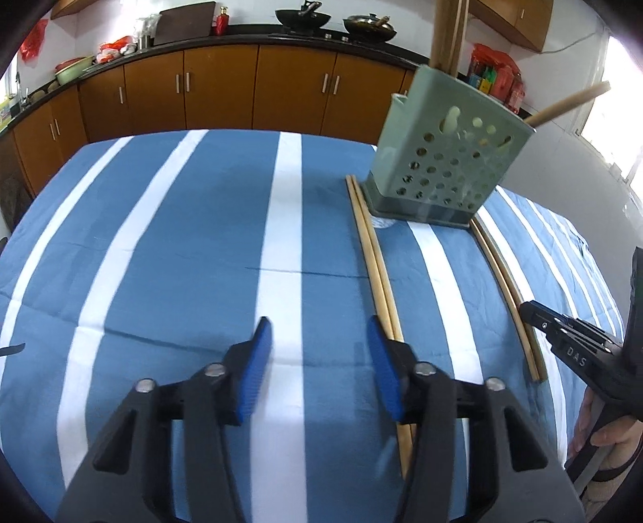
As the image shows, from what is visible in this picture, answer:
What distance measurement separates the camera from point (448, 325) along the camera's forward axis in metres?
0.166

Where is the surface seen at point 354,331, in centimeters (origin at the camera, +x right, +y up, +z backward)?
(2.1, -4.4, -15.2)

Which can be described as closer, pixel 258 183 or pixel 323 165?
pixel 258 183

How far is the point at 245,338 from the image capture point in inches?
5.32

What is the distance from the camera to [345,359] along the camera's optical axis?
0.139 meters

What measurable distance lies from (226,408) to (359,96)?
141.3 cm

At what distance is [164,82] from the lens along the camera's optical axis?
82.7cm

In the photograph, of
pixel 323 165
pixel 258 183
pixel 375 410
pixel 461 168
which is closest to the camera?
pixel 375 410

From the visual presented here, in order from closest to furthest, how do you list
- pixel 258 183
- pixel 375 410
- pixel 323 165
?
1. pixel 375 410
2. pixel 258 183
3. pixel 323 165

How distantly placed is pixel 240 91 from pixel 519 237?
131.0cm

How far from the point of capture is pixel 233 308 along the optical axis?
0.145m

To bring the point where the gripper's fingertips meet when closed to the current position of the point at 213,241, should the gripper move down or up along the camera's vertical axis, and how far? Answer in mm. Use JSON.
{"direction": "up", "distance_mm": 51}

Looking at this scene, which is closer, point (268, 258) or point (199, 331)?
point (199, 331)

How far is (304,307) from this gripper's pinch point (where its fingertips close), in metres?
0.028

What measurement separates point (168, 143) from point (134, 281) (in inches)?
8.59

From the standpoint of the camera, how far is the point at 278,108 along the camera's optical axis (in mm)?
1108

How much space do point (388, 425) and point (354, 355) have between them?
0.161 feet

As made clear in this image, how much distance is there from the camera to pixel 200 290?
14.8cm

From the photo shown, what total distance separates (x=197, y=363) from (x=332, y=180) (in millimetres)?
211

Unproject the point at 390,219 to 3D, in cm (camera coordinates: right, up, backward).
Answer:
(6.7, 4.2, -23.0)

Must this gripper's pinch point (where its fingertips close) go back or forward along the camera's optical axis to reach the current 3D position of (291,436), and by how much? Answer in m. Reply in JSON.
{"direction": "back", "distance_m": 0.025}

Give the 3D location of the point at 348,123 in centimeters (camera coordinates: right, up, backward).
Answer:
(15.3, 78.2, -122.9)

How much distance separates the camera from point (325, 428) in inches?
4.39

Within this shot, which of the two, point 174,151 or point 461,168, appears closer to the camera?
point 461,168

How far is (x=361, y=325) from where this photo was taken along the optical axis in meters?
0.155

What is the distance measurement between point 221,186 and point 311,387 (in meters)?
0.190

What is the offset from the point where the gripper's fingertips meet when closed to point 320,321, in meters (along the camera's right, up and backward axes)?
(0.000, -0.002, -0.021)
